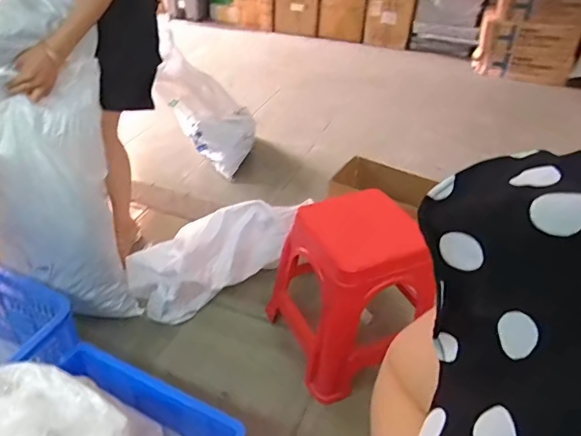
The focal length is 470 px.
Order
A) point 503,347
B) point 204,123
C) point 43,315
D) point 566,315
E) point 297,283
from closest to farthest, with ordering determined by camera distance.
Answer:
point 566,315 → point 503,347 → point 43,315 → point 297,283 → point 204,123

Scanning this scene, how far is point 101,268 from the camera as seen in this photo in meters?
1.204

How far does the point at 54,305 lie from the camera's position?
1.001 meters

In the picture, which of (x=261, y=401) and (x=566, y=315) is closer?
(x=566, y=315)

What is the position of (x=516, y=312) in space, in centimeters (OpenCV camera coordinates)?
(9.4, 3.9, 20.1)

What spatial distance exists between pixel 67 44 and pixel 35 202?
36.9 cm

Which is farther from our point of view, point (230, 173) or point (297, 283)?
point (230, 173)

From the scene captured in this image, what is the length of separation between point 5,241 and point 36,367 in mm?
520

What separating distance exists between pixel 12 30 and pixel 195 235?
634 mm

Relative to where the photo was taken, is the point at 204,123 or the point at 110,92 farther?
the point at 204,123

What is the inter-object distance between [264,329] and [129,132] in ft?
3.822

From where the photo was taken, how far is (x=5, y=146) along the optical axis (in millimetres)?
999

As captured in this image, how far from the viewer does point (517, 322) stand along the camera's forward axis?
0.201m

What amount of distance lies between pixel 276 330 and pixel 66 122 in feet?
2.550

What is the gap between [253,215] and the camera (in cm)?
132.2

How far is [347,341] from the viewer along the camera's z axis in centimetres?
111.5

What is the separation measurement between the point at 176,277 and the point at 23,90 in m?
0.560

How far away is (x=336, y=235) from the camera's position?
1121 mm

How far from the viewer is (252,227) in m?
1.331

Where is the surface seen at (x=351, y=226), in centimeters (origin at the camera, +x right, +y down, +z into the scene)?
(14.6, 2.1, 114.7)

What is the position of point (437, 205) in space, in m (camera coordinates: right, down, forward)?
(0.064, -0.006, 0.209)

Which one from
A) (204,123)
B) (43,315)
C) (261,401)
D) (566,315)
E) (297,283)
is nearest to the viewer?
(566,315)

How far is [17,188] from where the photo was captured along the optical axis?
41.45 inches
